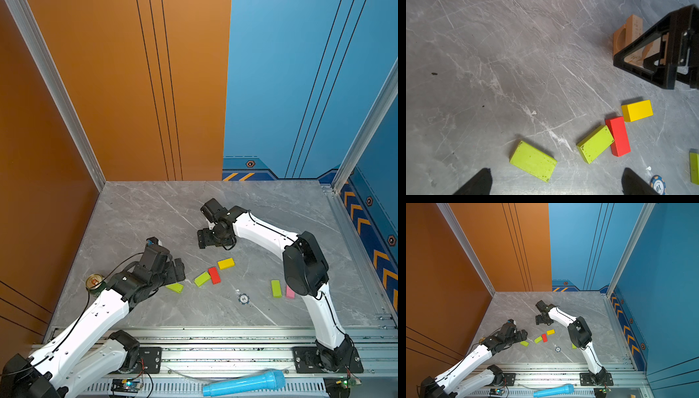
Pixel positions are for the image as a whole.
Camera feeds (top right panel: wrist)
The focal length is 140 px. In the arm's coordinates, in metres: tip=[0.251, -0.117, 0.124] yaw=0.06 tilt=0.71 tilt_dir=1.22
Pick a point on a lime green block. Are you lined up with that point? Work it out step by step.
Lime green block: at (533, 161)
Where the gripper would land if lowered vertically: (531, 151)
Gap right in the image ≈ 0.003 m
Gap up in the image ≈ -0.012 m
Image right, in the arm's axes = (cos(yaw), sin(yaw)) = (cos(0.06), sin(0.06)) = (0.998, 0.060)
Image up, in the arm's axes = (-sin(yaw), cos(yaw)) = (-0.060, 0.998)
Move = gap right × image right + gap up × image up = 0.003 × (0.998, 0.060) + (-0.012) × (-0.060, 0.998) = (0.004, -0.012) m
Target = tip + move = (0.251, -0.117) + (0.004, -0.012) = (0.255, -0.129) m
Distance to move = √(0.004² + (-0.012)²) = 0.013 m
Lined up (within 0.02 m)? 0.013 < 0.02, so yes
